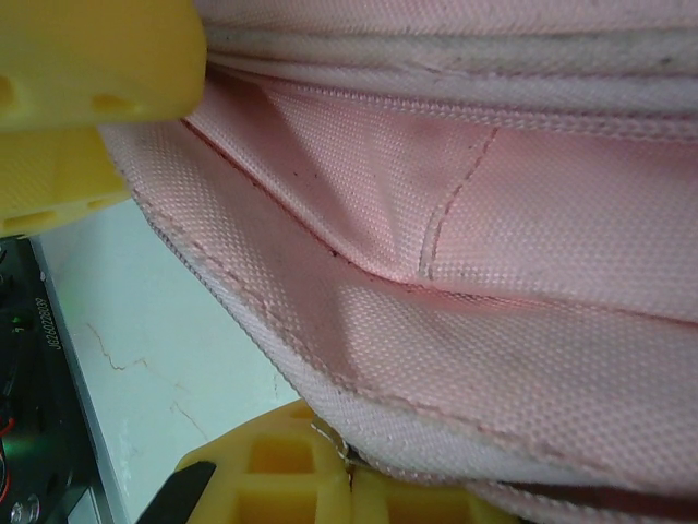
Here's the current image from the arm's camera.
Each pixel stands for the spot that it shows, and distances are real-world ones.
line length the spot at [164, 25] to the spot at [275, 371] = 111 mm.
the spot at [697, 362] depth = 44 mm.
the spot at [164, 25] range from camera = 51 mm.
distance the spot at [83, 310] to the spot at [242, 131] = 210 mm.
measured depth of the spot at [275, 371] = 141 mm.
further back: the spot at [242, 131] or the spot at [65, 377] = The spot at [65, 377].
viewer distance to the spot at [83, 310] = 229 mm.
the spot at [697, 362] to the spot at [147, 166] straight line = 71 mm.
